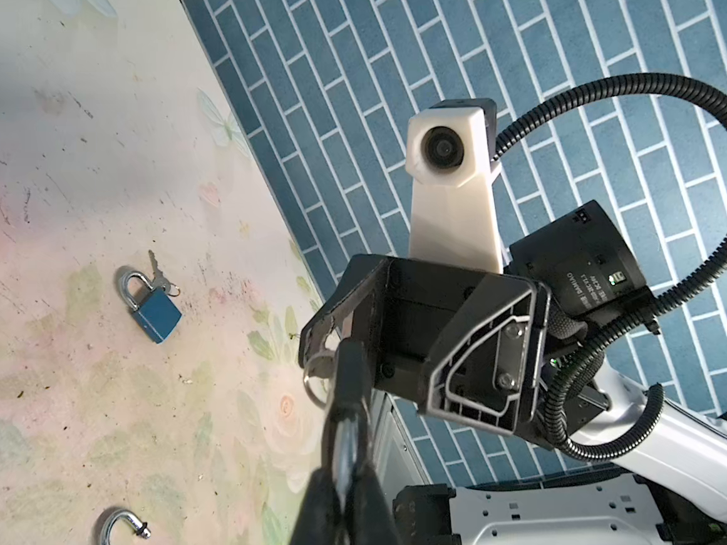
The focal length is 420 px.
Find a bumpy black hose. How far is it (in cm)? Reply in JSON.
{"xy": [667, 302], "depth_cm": 21.1}
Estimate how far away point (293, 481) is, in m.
0.490
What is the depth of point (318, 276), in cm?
78.8
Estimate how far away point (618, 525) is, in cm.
38.2
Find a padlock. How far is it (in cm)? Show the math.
Location: (153, 312)
Edges: (123, 273), (171, 331)
Size in the image = sqrt((171 - 123)^2 + (331 - 273)^2) = 75 px
Real size: about 6.5 cm
Depth = focal length * real size / size in the image = 420 * 6.5 / 75 = 36.4 cm
